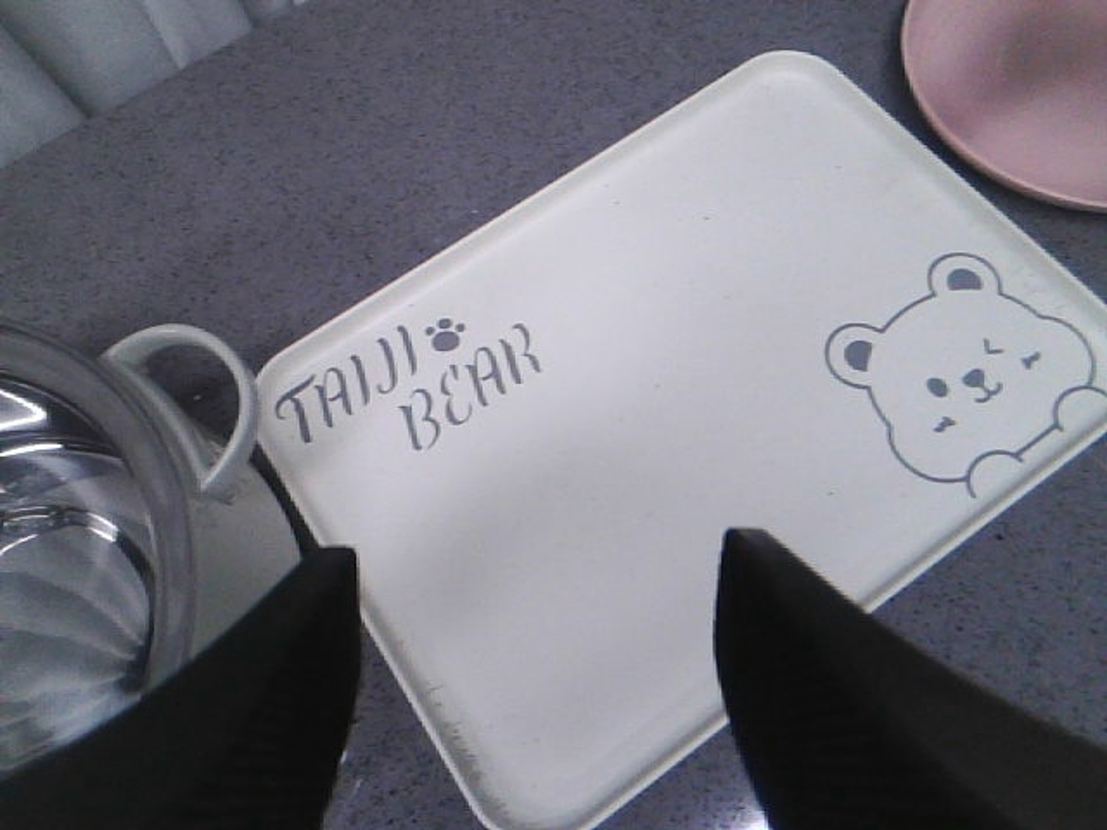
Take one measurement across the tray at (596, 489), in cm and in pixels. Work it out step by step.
Real size ≈ 37.3 cm
Opposite edges: (370, 630), (1015, 229)
Size in pixels = √((1015 - 370)² + (630 - 229)²) = 759 px
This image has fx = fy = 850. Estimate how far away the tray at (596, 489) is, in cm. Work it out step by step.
Distance = focal length × real size / size in pixels = 850 × 37.3 / 759 = 41.8 cm
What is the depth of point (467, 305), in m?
0.459
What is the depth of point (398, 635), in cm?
38.8
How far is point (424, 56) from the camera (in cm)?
54.1
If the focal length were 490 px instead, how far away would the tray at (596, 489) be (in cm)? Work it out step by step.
Distance = focal length × real size / size in pixels = 490 × 37.3 / 759 = 24.1 cm
